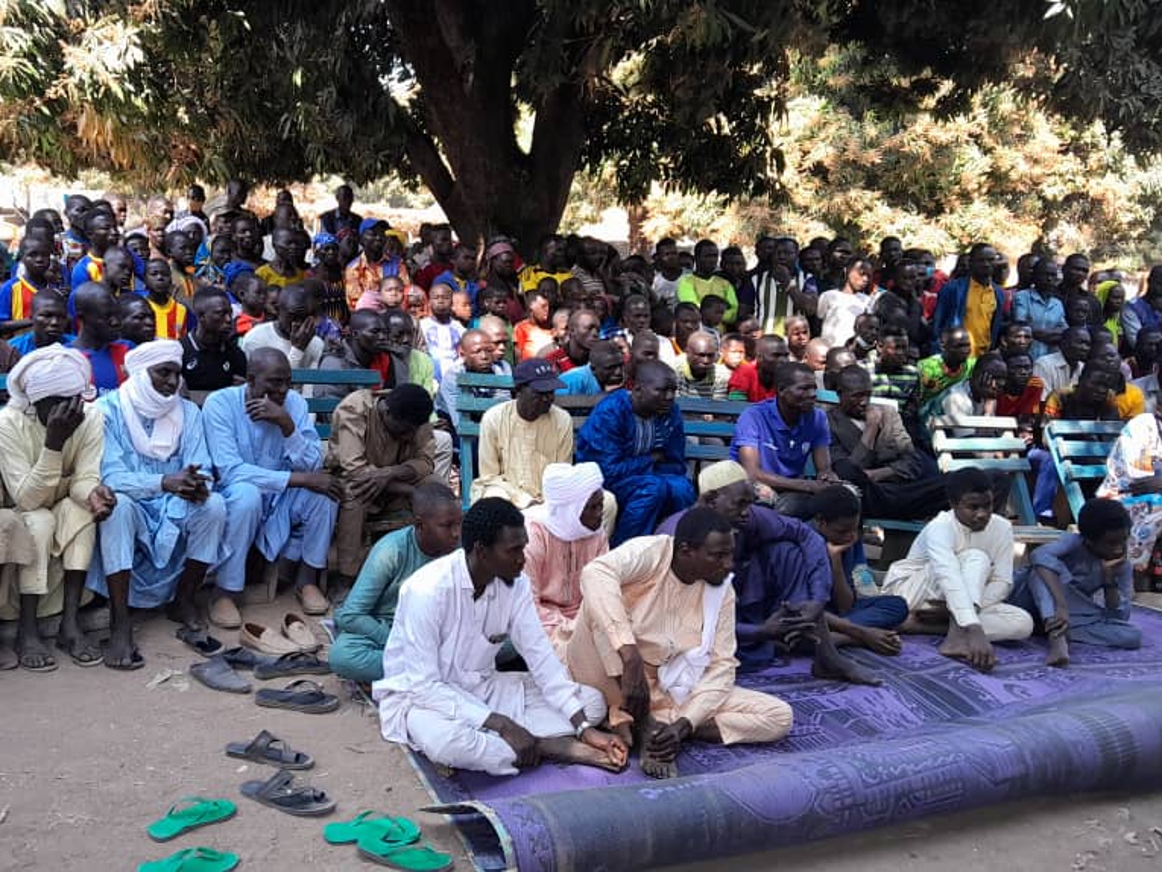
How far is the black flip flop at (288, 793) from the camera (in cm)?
402.7
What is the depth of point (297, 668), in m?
5.305
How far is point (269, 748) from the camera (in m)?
4.391
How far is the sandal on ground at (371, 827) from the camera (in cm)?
379.9
